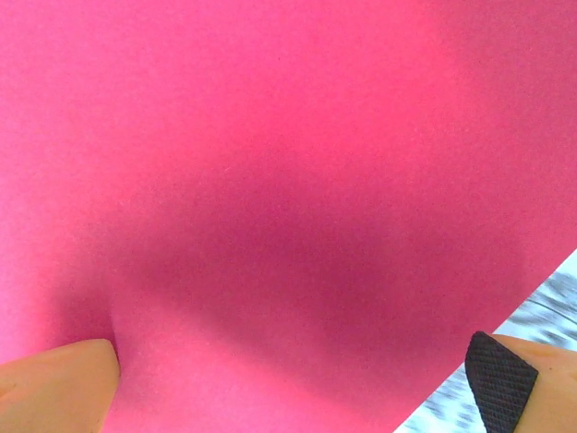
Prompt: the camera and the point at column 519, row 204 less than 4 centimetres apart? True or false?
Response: False

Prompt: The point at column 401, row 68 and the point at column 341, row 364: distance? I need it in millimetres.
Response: Around 78 millimetres

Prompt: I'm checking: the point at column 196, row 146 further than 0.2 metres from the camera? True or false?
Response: False

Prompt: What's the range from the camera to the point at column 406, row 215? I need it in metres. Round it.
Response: Around 0.09 metres

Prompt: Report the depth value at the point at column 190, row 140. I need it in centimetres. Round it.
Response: Around 8 centimetres

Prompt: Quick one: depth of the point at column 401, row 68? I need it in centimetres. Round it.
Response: Around 8 centimetres

